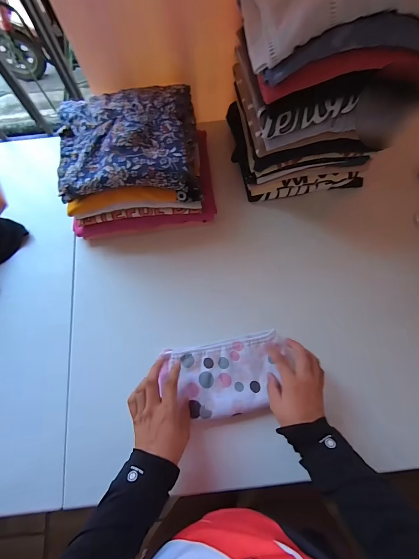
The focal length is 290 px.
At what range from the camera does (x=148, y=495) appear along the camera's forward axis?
1.215ft

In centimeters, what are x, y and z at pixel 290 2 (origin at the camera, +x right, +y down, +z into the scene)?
(9.5, -32.7, 33.9)

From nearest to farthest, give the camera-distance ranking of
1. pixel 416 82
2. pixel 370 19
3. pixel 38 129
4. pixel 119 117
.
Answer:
1. pixel 370 19
2. pixel 416 82
3. pixel 119 117
4. pixel 38 129

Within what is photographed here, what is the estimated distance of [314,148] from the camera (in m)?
0.509

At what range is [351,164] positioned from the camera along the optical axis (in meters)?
0.569

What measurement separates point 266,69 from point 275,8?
0.064 m

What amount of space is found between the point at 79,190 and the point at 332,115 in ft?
1.352

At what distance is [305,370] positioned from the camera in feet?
1.427

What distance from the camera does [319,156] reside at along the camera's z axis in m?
0.533

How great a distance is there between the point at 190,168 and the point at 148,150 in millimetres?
76

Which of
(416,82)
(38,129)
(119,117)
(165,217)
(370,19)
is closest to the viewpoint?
(370,19)

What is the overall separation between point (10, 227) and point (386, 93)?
2.265ft

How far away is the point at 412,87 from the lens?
0.398m

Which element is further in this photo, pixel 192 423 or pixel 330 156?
pixel 330 156

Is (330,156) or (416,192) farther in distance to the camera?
(416,192)

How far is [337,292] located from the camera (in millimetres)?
678

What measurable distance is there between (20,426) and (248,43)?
83.7 cm

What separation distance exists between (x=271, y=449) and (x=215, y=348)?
0.175 metres

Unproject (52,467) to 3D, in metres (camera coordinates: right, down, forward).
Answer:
(-0.375, 0.447, 0.684)

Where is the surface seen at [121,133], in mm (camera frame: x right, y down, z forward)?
(-147, -243, 477)

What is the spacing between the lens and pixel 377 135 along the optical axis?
1.562 ft

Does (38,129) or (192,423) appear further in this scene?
(38,129)

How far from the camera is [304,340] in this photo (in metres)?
0.716
